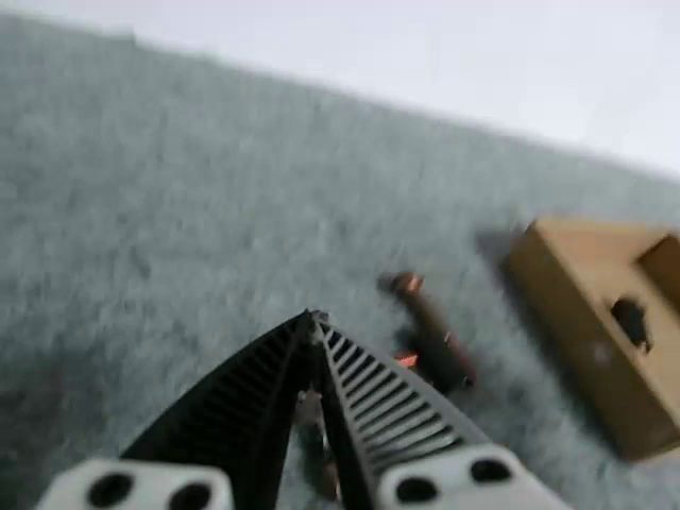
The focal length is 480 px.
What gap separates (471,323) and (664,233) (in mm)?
205

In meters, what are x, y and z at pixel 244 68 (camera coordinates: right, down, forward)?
(-0.081, -0.158, 0.403)

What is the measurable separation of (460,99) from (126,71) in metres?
0.296

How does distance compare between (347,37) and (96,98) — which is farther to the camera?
(347,37)

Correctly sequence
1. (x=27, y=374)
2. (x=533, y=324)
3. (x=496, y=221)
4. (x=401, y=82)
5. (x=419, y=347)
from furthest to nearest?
(x=401, y=82)
(x=496, y=221)
(x=533, y=324)
(x=419, y=347)
(x=27, y=374)

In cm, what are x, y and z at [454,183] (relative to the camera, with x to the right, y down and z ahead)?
(9.2, -6.0, 39.0)

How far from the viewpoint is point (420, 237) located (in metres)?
0.326

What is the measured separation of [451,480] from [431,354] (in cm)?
17.5

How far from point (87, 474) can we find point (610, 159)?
0.593m

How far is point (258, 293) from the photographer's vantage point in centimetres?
24.7

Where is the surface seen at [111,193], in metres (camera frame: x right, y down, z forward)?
(-0.125, -0.034, 0.260)

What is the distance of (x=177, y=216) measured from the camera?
10.47 inches

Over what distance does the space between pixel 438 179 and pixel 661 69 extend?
11.27 inches

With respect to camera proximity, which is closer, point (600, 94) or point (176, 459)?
point (176, 459)

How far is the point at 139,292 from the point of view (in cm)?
22.5

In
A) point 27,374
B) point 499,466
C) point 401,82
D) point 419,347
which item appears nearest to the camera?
point 499,466

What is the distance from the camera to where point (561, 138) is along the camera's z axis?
52.2 cm

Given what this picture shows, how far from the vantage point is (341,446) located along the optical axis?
94 millimetres

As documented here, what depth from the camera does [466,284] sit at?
30.8 cm

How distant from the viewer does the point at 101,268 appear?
8.94 inches

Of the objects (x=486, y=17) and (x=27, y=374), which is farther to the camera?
(x=486, y=17)

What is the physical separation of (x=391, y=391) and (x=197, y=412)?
39 mm

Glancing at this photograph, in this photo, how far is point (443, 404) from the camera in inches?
3.70
